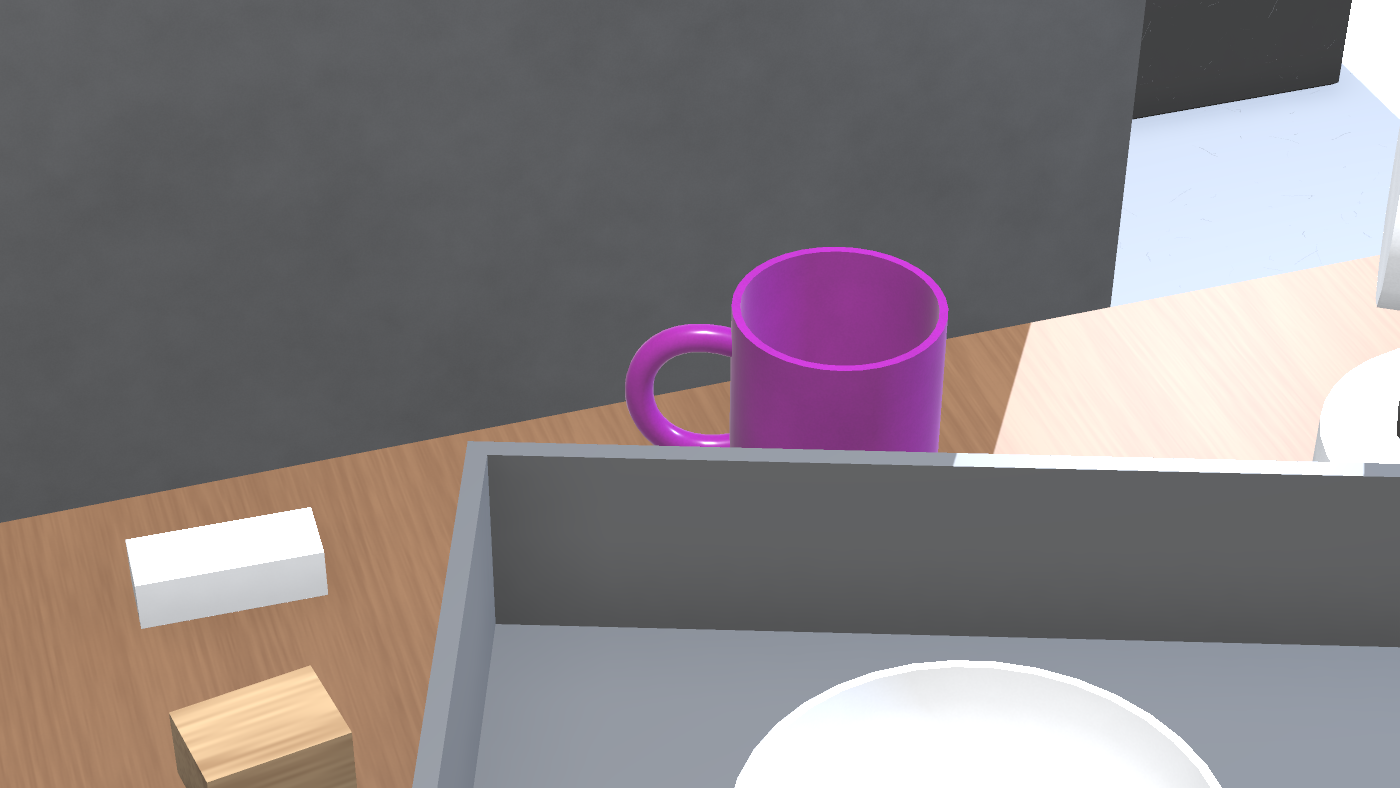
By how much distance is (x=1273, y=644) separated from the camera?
92.6 centimetres

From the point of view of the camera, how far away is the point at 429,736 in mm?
785

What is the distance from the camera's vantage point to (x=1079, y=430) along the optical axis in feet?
3.362

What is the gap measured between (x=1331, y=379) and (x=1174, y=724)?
0.210 meters

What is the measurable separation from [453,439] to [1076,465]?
0.814 feet

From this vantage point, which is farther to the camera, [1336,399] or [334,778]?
[1336,399]

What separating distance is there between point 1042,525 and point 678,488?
0.389ft

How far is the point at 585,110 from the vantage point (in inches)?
53.80

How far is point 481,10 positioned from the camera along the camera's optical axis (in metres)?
1.315

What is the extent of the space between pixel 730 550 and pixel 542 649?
7.2 cm

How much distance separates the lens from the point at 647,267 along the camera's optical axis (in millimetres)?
1434

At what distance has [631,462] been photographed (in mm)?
889

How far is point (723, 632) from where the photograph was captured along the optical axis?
92.9 cm

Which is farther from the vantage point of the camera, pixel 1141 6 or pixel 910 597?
pixel 1141 6

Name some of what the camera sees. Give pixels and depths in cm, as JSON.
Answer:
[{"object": "mug", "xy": [819, 327], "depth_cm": 99.2}]

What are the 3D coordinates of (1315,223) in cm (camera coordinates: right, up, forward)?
(56.9, 15.8, 257.1)

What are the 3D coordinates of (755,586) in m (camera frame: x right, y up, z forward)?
(0.018, -0.064, 0.919)

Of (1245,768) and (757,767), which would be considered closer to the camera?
(757,767)
